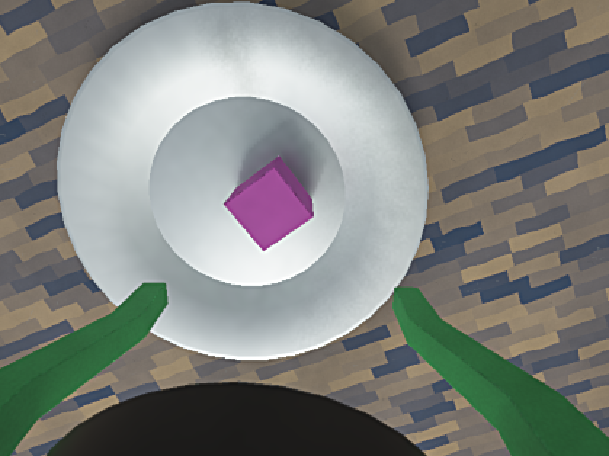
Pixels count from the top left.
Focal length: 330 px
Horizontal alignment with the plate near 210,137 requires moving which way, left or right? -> For the plate near 210,137, it's left.
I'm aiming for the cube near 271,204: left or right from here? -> Should be left.
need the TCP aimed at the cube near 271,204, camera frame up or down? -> Move up in the image.
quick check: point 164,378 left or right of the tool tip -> Confirmed: left.
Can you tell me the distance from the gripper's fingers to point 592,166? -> About 25.3 cm.
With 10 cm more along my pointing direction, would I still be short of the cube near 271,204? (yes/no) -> No.
